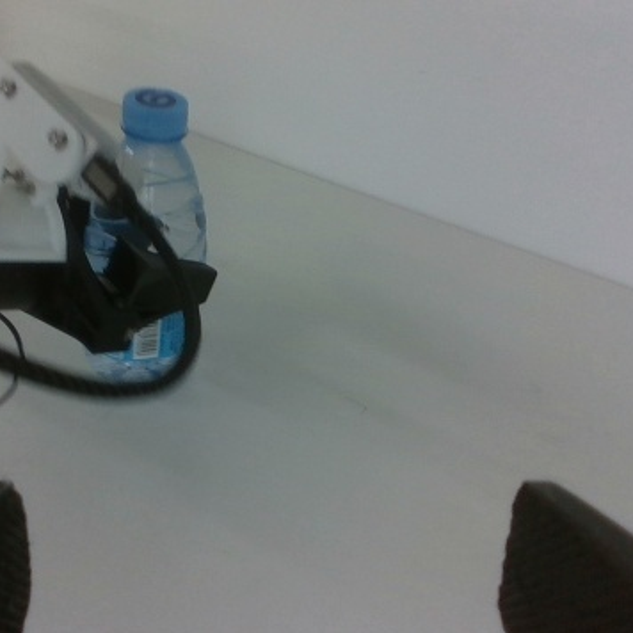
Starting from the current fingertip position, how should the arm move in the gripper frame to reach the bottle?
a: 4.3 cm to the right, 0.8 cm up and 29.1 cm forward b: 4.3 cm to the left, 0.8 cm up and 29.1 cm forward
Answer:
b
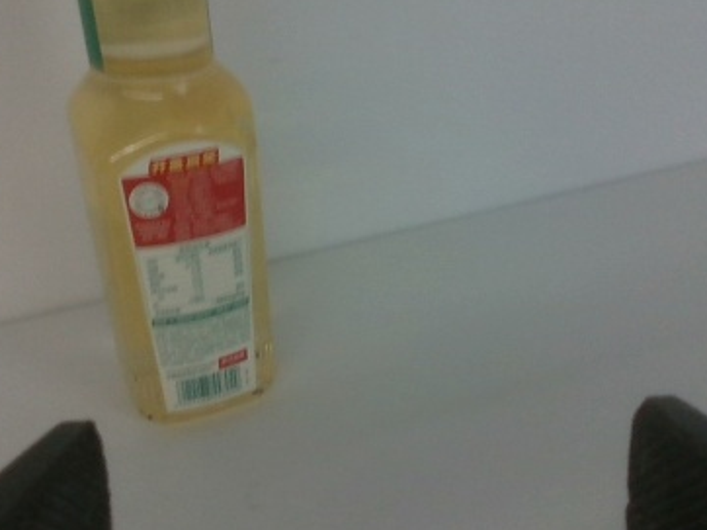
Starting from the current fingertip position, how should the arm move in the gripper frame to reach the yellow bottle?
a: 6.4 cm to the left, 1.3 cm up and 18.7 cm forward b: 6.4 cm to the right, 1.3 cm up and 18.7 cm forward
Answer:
a
